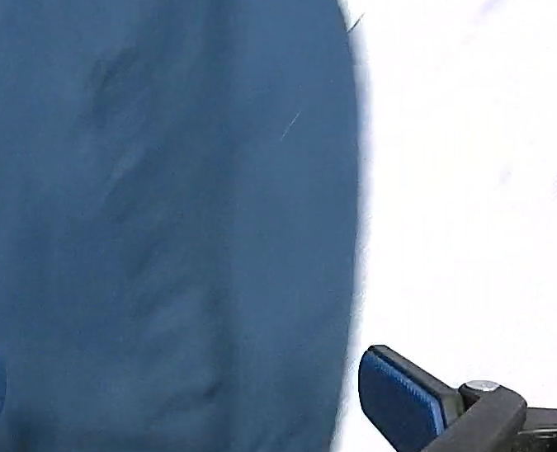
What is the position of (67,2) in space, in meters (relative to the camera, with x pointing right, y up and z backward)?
(-0.083, 0.091, -0.222)

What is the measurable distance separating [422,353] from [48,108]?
0.592 ft

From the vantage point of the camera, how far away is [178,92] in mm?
212

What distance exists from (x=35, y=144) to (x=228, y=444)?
0.401ft

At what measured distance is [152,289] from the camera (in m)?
0.20

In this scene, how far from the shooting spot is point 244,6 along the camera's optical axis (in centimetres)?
22.7

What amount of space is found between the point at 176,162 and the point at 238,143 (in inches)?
0.94

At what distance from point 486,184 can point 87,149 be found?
7.35 inches

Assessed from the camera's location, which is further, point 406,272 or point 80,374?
point 406,272

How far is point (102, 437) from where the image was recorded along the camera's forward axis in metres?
0.18

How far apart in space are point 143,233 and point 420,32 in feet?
0.59

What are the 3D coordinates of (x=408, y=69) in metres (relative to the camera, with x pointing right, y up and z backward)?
(0.065, 0.075, -0.287)

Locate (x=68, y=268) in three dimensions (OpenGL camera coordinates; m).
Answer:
(-0.068, -0.014, -0.190)

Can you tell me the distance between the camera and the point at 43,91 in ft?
0.68

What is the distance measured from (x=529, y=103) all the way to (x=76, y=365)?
0.25 meters

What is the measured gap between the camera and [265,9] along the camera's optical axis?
0.755 ft

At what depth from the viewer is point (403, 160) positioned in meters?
0.28

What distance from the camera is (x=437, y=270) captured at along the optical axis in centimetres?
26.8

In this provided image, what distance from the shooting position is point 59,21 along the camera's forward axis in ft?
0.72

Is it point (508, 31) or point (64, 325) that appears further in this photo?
point (508, 31)

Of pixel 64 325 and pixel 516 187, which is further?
pixel 516 187
